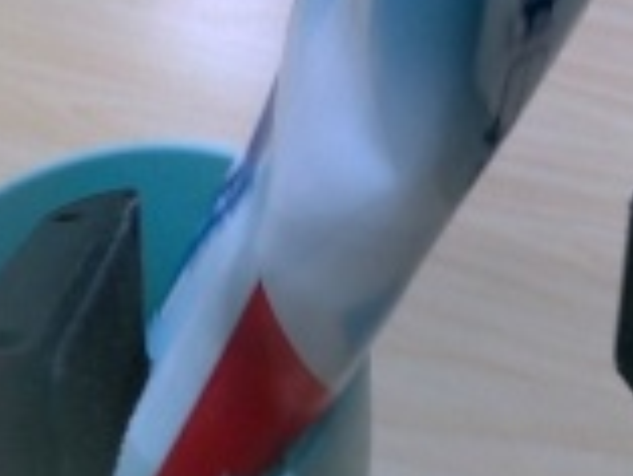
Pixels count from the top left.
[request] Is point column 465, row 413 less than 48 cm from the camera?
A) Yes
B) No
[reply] A)
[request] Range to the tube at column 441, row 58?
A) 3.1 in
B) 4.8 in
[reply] A)
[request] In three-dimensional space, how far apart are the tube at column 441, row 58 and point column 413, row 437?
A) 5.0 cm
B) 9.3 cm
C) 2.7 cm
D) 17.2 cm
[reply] D)
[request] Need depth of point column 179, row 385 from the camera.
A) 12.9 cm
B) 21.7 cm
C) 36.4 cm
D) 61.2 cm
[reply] A)
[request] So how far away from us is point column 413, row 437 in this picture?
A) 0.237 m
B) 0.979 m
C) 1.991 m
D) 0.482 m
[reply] A)
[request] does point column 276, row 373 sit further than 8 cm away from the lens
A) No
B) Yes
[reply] B)
